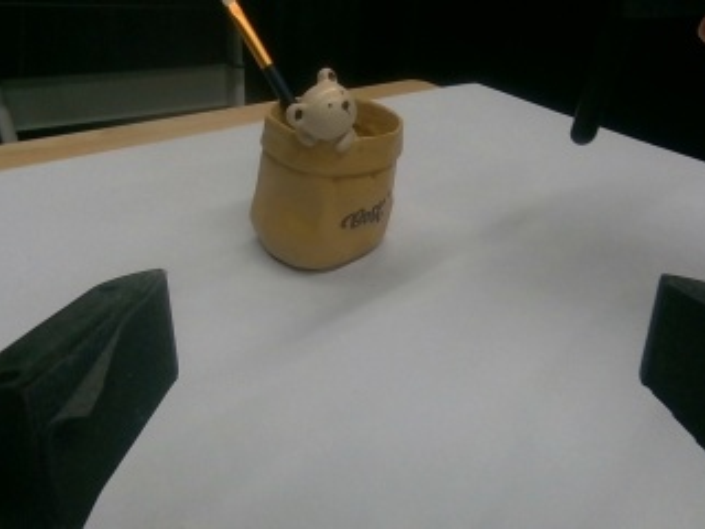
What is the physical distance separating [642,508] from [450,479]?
0.072 m

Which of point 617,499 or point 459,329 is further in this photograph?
point 459,329

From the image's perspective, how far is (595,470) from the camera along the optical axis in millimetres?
187

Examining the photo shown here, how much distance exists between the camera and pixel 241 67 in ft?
5.655

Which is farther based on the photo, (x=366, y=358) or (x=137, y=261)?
(x=137, y=261)

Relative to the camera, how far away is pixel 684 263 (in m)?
0.323

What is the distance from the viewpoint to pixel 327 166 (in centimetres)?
23.7

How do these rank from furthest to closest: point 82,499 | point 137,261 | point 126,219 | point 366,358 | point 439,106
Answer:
point 439,106 → point 126,219 → point 137,261 → point 366,358 → point 82,499

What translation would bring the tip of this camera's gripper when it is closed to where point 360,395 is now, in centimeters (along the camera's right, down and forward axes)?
(-0.8, 4.9, 9.3)

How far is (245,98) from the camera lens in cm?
178.0

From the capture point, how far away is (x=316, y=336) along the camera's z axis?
23.2 centimetres

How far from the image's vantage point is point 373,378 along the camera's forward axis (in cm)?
21.4

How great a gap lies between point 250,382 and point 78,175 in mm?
232

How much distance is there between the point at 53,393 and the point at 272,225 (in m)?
0.209

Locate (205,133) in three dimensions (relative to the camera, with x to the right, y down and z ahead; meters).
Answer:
(-0.130, -0.116, 0.426)

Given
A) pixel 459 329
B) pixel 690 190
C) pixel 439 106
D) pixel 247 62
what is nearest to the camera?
pixel 459 329

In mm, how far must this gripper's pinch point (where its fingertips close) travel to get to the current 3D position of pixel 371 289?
154

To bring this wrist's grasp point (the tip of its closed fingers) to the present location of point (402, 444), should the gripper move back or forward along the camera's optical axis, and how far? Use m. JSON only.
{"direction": "forward", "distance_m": 0.075}

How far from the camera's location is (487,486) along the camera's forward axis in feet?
0.581

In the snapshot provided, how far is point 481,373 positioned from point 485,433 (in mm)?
33

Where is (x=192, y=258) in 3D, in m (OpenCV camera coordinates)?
(-0.091, -0.003, 0.274)

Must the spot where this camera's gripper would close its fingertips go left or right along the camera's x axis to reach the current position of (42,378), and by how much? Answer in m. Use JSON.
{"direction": "left", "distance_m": 0.049}

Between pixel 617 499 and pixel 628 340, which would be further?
pixel 628 340

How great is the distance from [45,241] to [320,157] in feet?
0.554

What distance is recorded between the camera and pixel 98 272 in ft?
0.838

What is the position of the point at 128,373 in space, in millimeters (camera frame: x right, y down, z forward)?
(-34, 17, 74)

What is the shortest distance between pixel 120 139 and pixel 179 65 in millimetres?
1421
